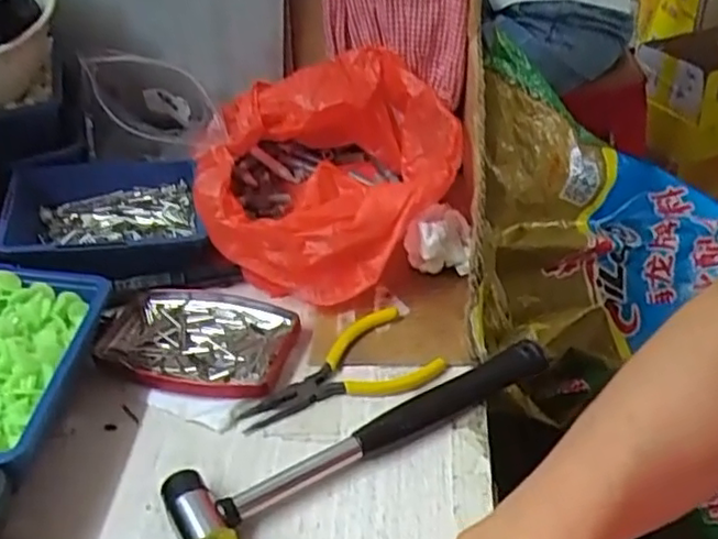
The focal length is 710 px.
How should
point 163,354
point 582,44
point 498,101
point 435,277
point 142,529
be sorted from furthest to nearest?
point 582,44
point 498,101
point 435,277
point 163,354
point 142,529

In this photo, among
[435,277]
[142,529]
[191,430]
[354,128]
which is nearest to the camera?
[142,529]

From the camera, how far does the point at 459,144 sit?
52.3 centimetres

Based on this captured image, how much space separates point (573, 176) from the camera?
32.98 inches

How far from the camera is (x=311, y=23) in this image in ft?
2.39

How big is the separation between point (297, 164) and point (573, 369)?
0.42 m

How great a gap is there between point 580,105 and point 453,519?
3.243 ft

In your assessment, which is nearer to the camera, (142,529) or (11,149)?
(142,529)

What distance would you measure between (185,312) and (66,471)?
0.433 ft

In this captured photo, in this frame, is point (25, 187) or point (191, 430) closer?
point (191, 430)

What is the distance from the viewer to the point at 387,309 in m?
0.47

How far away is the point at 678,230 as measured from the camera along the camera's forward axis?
861 millimetres

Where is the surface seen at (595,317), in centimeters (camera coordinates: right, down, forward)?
(28.5, 5.8, 85.3)

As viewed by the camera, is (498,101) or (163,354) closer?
(163,354)

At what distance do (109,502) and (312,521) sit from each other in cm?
11.4

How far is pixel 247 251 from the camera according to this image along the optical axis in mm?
482

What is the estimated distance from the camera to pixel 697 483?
316mm

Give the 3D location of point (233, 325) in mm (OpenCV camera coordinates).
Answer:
(-86, 38, 486)

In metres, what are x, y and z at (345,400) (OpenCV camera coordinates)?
(-0.008, 0.079, 0.425)

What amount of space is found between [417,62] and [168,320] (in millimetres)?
288

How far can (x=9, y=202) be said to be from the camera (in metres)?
0.50

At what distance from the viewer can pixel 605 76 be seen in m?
1.24

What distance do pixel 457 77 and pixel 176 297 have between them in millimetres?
282
